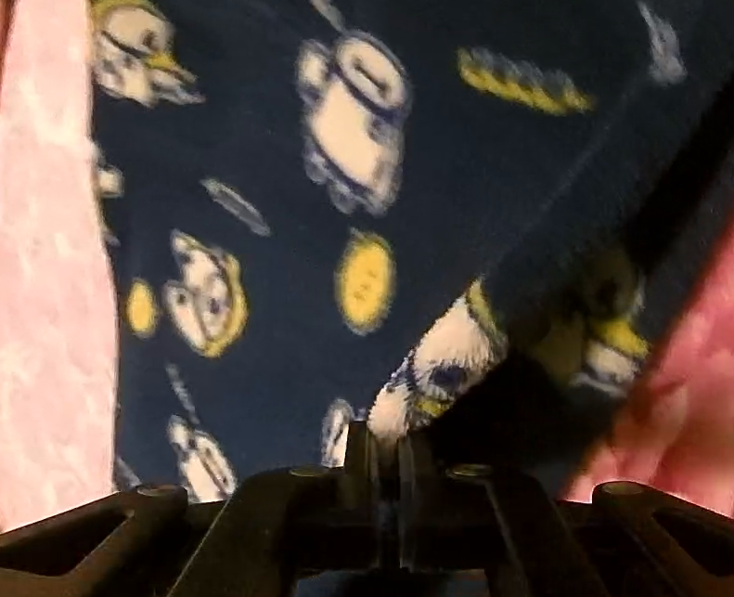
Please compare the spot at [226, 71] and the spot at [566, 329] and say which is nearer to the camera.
The spot at [566, 329].
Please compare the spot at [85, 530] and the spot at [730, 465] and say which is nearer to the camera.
The spot at [85, 530].
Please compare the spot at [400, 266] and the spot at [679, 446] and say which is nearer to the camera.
The spot at [679, 446].
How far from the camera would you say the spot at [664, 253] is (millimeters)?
142 millimetres.
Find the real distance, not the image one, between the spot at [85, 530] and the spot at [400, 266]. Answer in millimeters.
121 millimetres.
